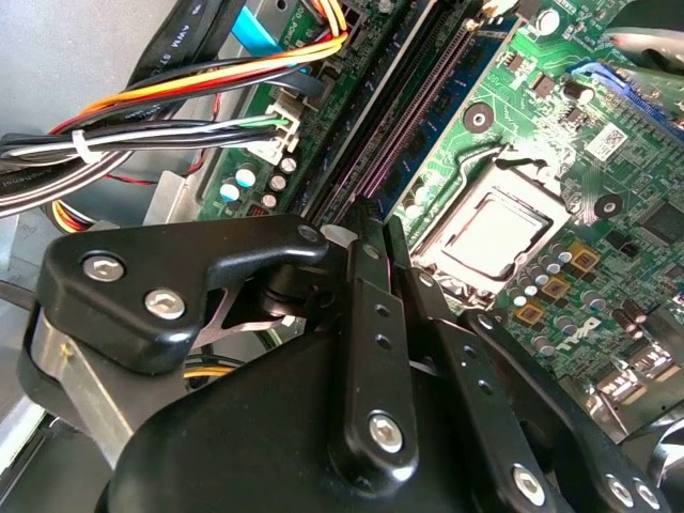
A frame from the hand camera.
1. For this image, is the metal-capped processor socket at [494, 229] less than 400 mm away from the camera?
Yes
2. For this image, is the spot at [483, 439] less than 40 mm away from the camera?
No
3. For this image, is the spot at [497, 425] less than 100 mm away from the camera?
Yes
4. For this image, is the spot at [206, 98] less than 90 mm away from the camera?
No
